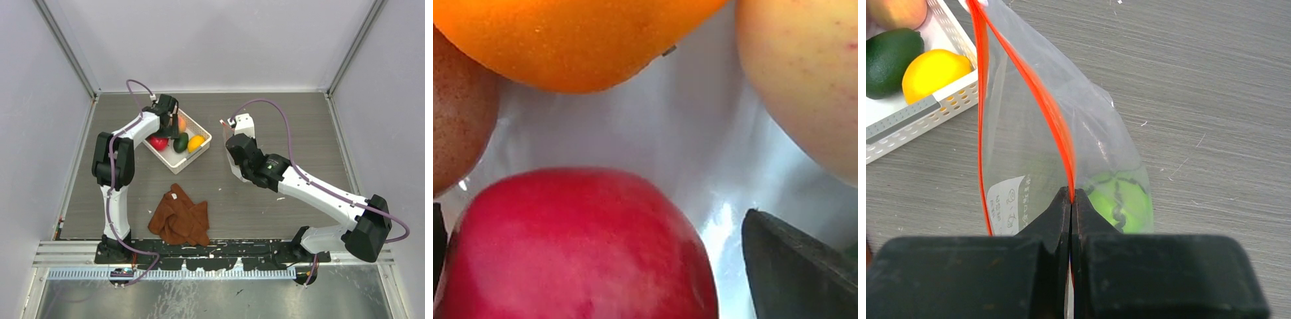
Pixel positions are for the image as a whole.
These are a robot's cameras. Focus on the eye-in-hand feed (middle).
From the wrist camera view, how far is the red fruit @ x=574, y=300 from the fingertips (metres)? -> The gap is 0.05 metres.
